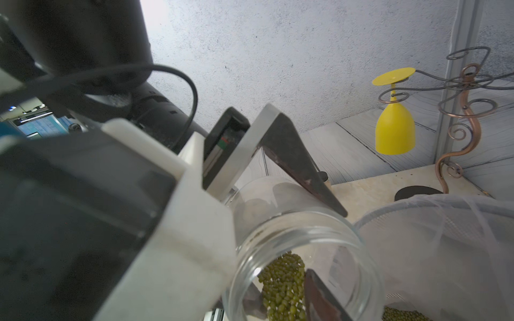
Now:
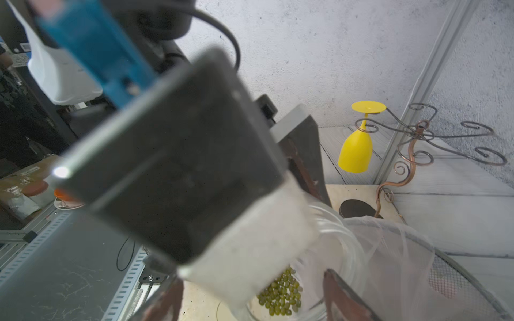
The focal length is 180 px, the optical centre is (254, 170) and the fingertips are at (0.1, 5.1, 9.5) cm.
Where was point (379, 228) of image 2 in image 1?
[437, 206]
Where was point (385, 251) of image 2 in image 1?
[458, 236]
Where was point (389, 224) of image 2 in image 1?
[450, 199]
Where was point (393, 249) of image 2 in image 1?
[468, 231]
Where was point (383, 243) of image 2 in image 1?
[451, 225]
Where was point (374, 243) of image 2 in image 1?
[438, 228]
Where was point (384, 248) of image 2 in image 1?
[454, 232]
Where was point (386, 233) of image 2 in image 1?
[450, 211]
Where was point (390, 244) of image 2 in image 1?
[462, 224]
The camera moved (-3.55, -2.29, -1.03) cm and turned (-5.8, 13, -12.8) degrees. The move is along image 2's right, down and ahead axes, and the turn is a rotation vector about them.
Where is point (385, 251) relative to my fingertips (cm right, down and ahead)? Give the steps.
In image 1: (458, 236)
Lens distortion: small
With the camera's turn undone = (458, 236) rotated by (5.8, -13, 12.8) degrees = (365, 237)
Disparity in x = 365 - 385 = -20 px
Pixels from centre = 365 - 254 = 111 px
Depth = (focal length · move right - pixels from centre · move ahead) / disparity = (180 · (-3.55) - 111 · (-1.03)) / (-20) = (-639 - (-114.33)) / (-20) = -524.67 / (-20) = 26.2 cm
Right of the camera ≈ 19.1 cm
Down from the camera ≈ 11.0 cm
From the fingertips = (right, down, depth) - fingertips = (19.1, 11.0, 26.2) - (0.1, 5.1, 9.5) = (19.0, 5.9, 16.7) cm
Between the fingers? no
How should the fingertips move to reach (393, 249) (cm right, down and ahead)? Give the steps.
In image 1: (468, 231)
Lens distortion: small
With the camera's turn undone = (468, 231) rotated by (5.8, -13, 12.8) degrees = (373, 234)
Disparity in x = 373 - 393 = -20 px
Pixels from centre = 373 - 254 = 119 px
Depth = (focal length · move right - pixels from centre · move ahead) / disparity = (180 · (-3.55) - 119 · (-1.03)) / (-20) = (-639 - (-122.57)) / (-20) = -516.43 / (-20) = 25.8 cm
Right of the camera ≈ 20.0 cm
Down from the camera ≈ 10.5 cm
From the fingertips = (right, down, depth) - fingertips = (20.0, 10.5, 25.8) - (0.1, 5.1, 9.5) = (19.9, 5.4, 16.3) cm
Between the fingers? no
